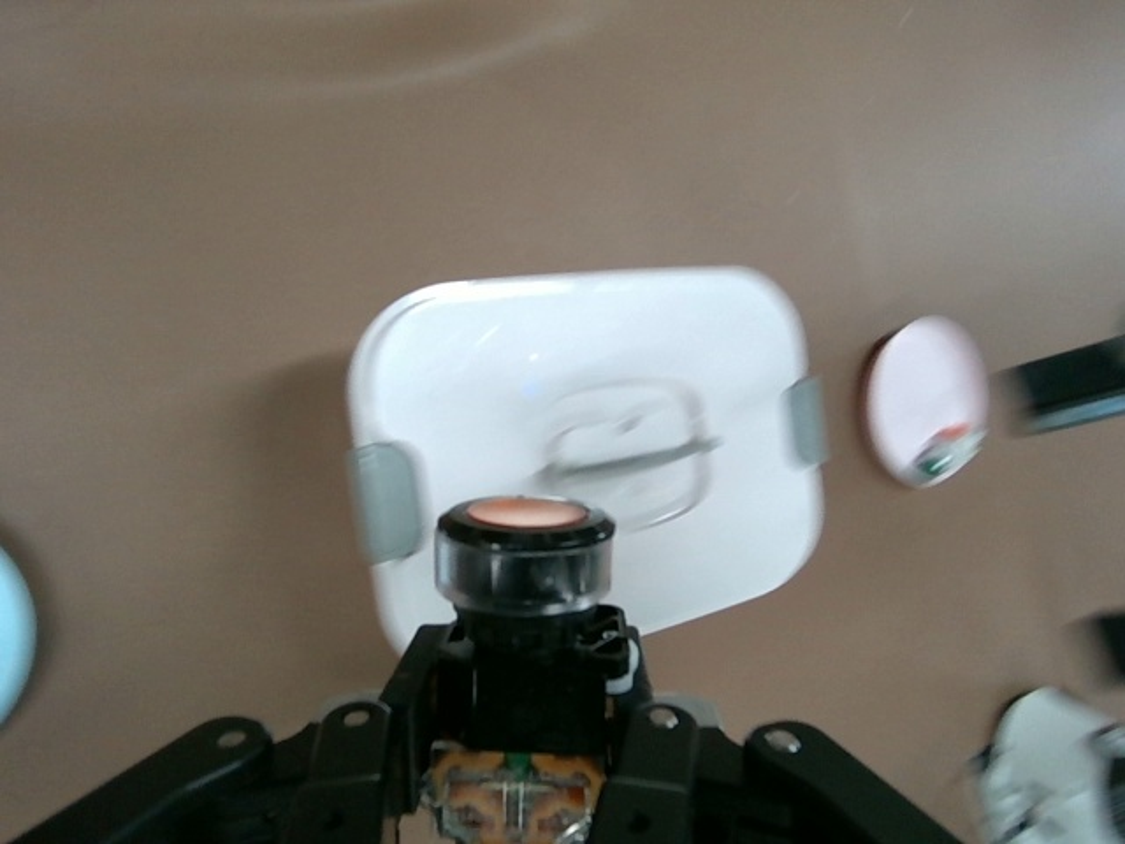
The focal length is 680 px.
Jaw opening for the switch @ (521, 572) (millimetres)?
To fit around the switch @ (521, 572), the fingers should spread 35 millimeters.
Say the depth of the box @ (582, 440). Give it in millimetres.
The box @ (582, 440) appears at a camera distance of 434 millimeters.
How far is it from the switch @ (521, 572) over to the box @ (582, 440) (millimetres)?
A straight line from the switch @ (521, 572) to the box @ (582, 440) would be 309 millimeters long.
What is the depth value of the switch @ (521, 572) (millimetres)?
Measured from the camera, the switch @ (521, 572) is 126 millimeters away.
